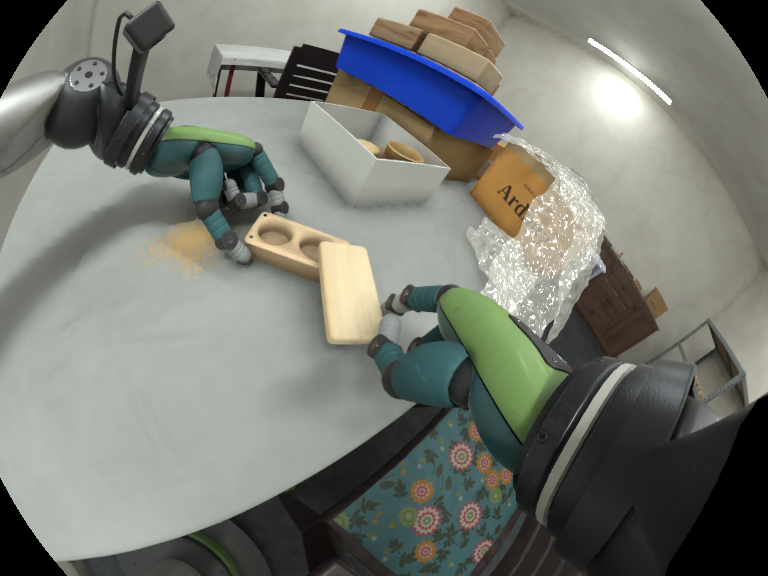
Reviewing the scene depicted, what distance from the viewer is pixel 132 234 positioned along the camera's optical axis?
0.167 meters

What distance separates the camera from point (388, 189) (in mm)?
347

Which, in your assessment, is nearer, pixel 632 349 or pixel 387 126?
pixel 387 126

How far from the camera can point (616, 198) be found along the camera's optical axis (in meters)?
2.073

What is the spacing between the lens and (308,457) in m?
0.151

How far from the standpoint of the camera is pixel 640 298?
182.9cm

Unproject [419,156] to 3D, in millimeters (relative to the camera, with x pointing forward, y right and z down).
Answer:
(367, 56, -207)

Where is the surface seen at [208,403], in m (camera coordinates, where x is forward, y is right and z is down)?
(0.140, -0.124, 0.081)

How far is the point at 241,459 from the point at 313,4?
2.962 metres

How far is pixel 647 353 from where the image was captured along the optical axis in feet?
6.768

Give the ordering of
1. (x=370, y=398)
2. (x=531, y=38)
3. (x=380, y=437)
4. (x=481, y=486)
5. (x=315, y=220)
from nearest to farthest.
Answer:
1. (x=370, y=398)
2. (x=315, y=220)
3. (x=481, y=486)
4. (x=380, y=437)
5. (x=531, y=38)

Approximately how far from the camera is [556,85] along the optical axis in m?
2.068

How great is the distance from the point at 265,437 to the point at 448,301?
0.152 m

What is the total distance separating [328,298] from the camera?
19.7cm

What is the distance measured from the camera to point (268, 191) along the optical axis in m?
0.236

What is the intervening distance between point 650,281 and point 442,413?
3.437m

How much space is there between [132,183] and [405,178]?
377 mm

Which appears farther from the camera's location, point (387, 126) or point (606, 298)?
point (606, 298)

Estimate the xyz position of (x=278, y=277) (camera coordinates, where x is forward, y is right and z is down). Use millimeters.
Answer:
(227, -98, -10)

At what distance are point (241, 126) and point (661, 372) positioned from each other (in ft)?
1.808

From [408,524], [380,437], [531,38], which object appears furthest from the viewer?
[531,38]

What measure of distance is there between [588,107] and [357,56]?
345.9 centimetres
